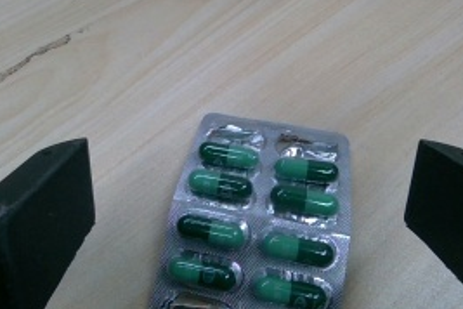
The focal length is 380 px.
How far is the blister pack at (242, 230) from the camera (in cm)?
12.2
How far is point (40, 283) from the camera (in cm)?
7.2
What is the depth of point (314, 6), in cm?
18.2
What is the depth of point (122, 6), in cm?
19.1
